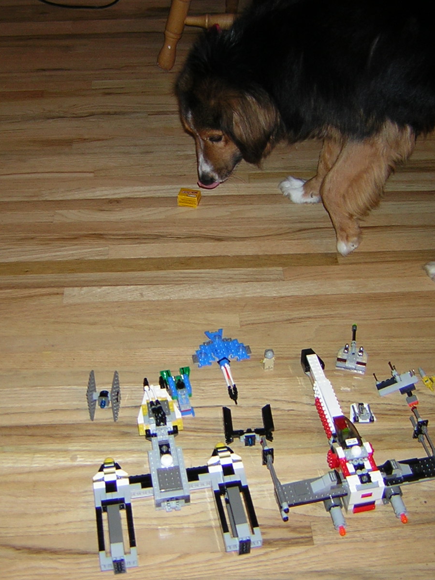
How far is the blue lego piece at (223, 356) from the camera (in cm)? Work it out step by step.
Endpoints: (205, 331), (235, 403)
Real span: about 12.6 cm
Apparent span = sqrt((235 - 205)^2 + (403 - 331)^2) = 78 px
Focal length: about 800 px
Depth = focal length * real span / apparent span = 800 * 12.6 / 78 = 129.2 cm
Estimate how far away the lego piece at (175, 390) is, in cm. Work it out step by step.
Endpoints: (180, 368), (185, 416)
Real span: about 7.5 cm
Apparent span = sqrt((185 - 180)^2 + (416 - 368)^2) = 48 px
Depth = focal length * real span / apparent span = 800 * 7.5 / 48 = 125.0 cm
